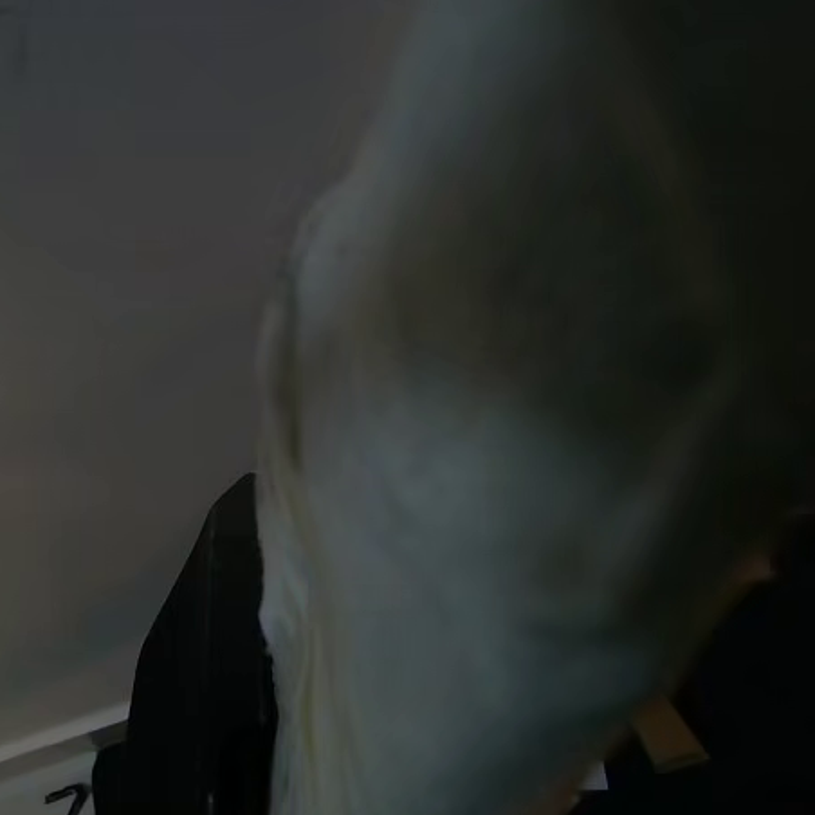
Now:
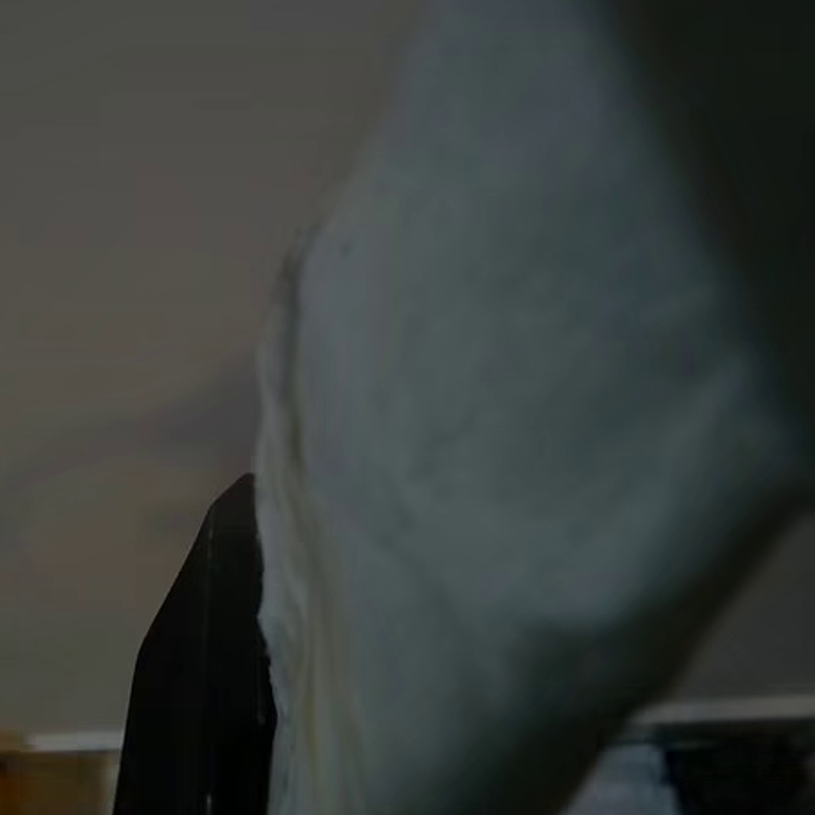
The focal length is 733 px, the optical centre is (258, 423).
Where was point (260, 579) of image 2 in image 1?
on the gripper
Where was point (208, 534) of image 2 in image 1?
on the gripper
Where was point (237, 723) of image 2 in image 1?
on the gripper
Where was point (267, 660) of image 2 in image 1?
on the gripper
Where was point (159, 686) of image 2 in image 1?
on the gripper
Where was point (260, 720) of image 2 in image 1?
on the gripper
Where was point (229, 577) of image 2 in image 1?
on the gripper
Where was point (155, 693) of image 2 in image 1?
on the gripper
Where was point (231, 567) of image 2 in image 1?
on the gripper
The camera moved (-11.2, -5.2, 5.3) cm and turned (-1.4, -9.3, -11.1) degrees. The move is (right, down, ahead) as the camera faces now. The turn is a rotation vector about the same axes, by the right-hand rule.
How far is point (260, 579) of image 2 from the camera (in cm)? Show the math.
Match in image 1: it moves with the camera, so can't triangulate
Estimated depth: about 7.6 cm
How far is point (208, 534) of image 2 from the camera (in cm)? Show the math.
Match in image 1: it moves with the camera, so can't triangulate
Estimated depth: about 7.9 cm
